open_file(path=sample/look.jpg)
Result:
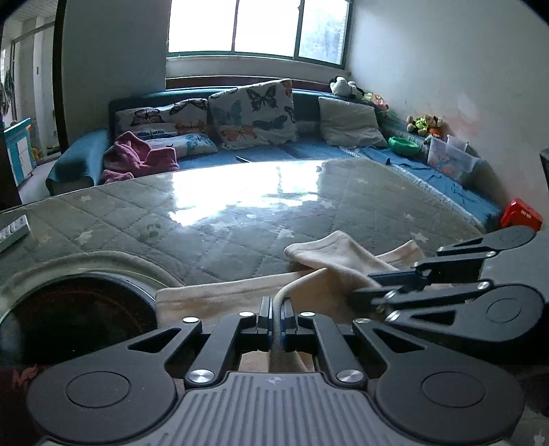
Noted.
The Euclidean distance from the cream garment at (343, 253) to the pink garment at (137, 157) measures 120 centimeters.
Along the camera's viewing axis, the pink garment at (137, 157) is 109 centimeters out.
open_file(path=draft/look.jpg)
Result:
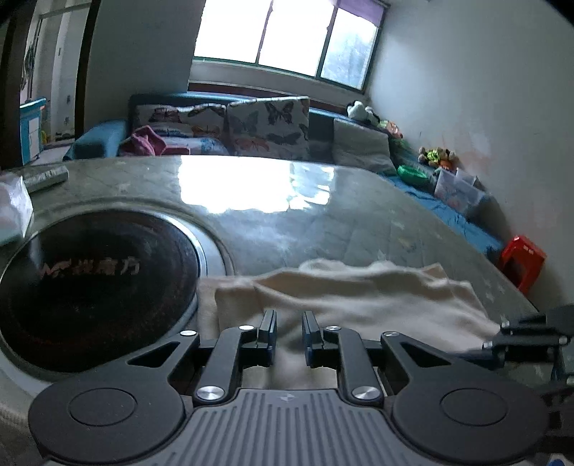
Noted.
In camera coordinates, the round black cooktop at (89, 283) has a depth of 19 centimeters.
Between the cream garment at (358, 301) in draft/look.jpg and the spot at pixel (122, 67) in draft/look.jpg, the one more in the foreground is the cream garment at (358, 301) in draft/look.jpg.
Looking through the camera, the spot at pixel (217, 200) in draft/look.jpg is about 35 centimeters away.
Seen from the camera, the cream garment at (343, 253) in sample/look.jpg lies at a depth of 25 centimeters.
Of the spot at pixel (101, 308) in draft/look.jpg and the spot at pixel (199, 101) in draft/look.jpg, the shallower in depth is the spot at pixel (101, 308) in draft/look.jpg.
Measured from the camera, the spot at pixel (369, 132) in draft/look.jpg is 207 centimeters away.
